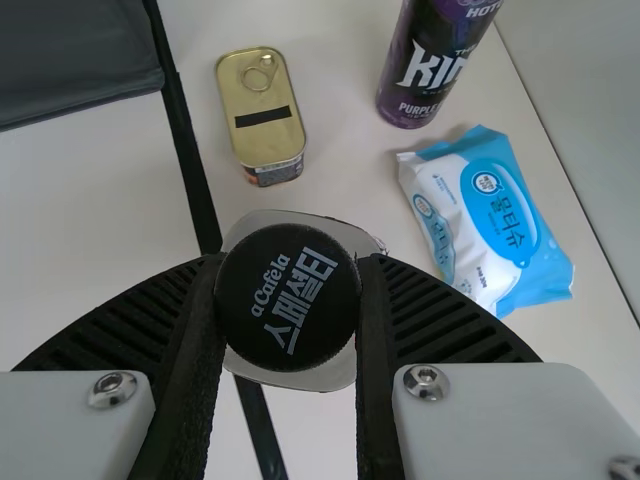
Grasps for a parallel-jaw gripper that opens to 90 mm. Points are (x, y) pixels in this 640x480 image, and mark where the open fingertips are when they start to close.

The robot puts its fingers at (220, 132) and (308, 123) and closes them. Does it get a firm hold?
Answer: Yes

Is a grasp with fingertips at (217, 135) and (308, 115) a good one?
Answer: Yes

